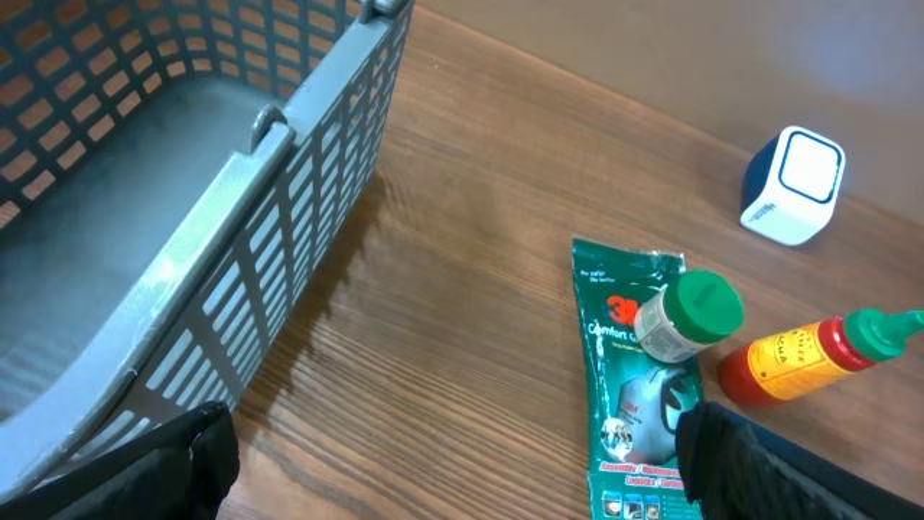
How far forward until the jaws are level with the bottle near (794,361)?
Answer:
Approx. 257 mm.
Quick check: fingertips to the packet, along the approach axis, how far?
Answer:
Approx. 278 mm.
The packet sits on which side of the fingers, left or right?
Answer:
Right.
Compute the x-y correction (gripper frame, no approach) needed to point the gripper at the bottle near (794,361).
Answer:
Right by 290 mm, down by 187 mm.
